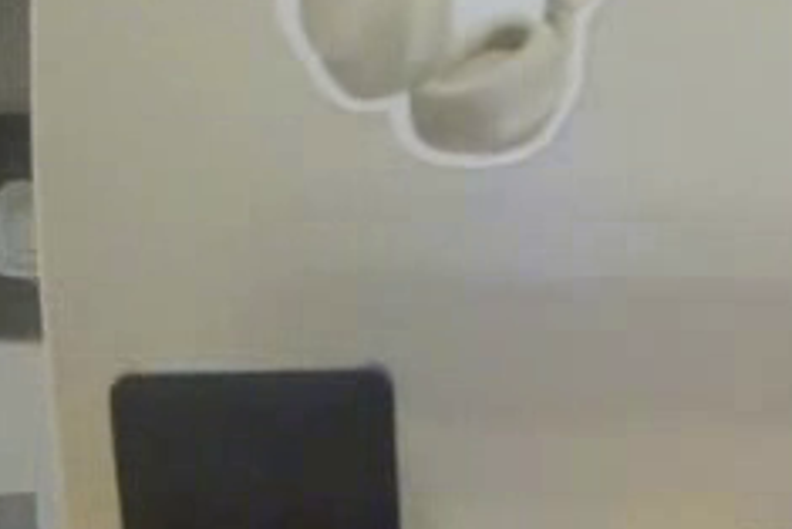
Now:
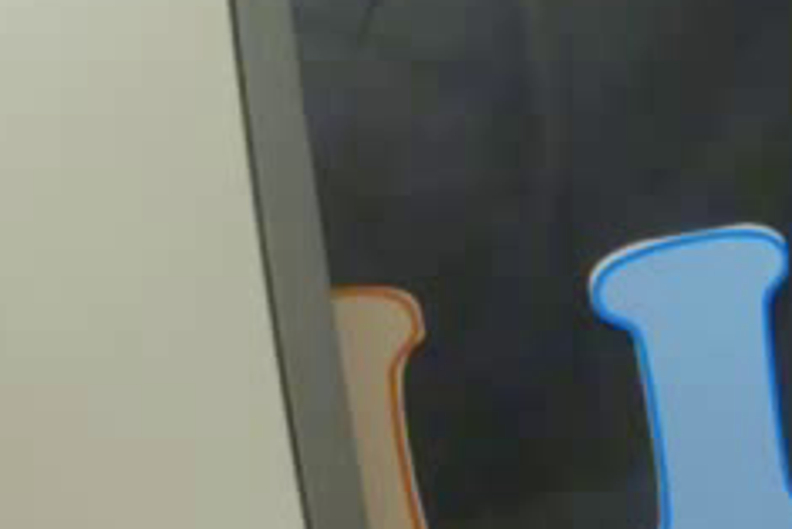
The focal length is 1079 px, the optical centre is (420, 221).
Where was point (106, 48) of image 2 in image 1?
out of view
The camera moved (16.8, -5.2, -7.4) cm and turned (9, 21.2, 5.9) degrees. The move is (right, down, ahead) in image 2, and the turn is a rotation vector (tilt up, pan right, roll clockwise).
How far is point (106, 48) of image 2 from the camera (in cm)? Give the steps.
In image 1: out of view, so can't triangulate
Depth by eye: about 28.1 cm
